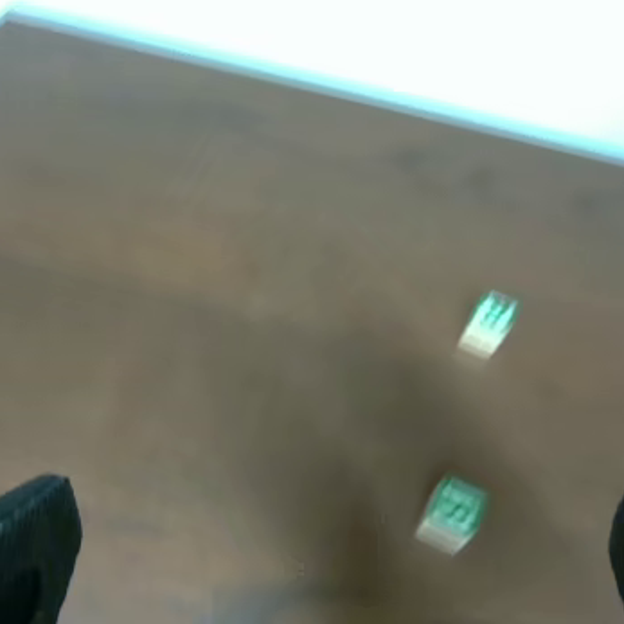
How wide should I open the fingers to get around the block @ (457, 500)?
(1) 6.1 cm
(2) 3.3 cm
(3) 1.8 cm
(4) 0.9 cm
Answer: (2)
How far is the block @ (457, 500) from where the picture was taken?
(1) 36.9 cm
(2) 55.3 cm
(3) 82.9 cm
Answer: (1)
